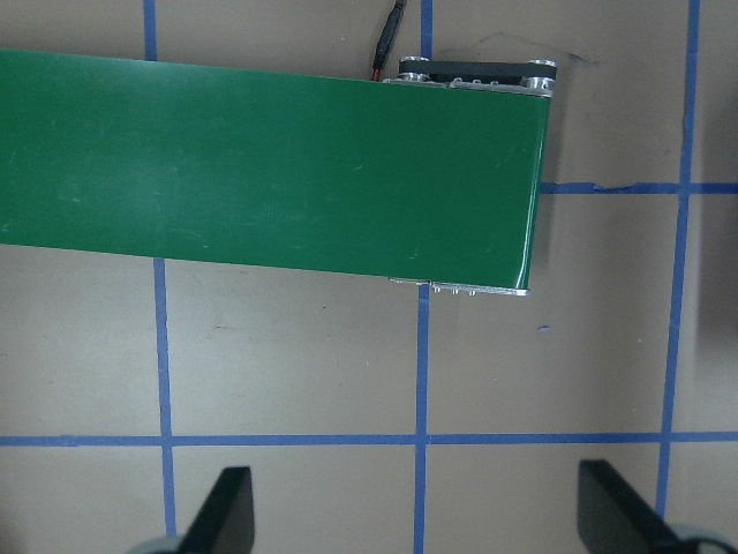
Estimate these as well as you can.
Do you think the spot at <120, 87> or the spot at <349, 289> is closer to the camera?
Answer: the spot at <120, 87>
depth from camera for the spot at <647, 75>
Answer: approx. 47.8 centimetres
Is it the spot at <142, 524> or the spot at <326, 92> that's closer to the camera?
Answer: the spot at <326, 92>
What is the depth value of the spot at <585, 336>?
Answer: approx. 50.7 centimetres
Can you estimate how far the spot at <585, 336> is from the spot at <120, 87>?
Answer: approx. 45.5 centimetres
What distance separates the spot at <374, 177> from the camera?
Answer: approx. 41.6 centimetres
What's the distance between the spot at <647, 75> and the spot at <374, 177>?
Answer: approx. 27.4 centimetres
